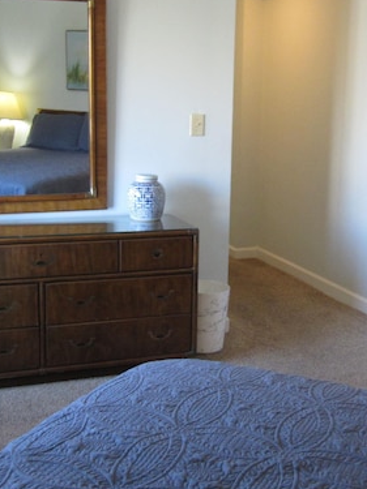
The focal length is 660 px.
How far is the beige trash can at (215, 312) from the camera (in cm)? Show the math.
Edge pixels: (214, 280), (212, 353)
Actual size ≈ 38.8 cm
Size in pixels = √((214 − 212)² + (353 − 280)²) = 73 px
Depth = focal length × actual size / size in pixels = 660 × 38.8 / 73 = 350.8 cm
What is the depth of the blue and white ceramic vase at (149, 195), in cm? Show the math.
Edge pixels: (146, 173), (146, 222)
Actual size ≈ 24.8 cm
Size in pixels = 222 − 173 = 49 px
Depth = focal length × actual size / size in pixels = 660 × 24.8 / 49 = 334.0 cm
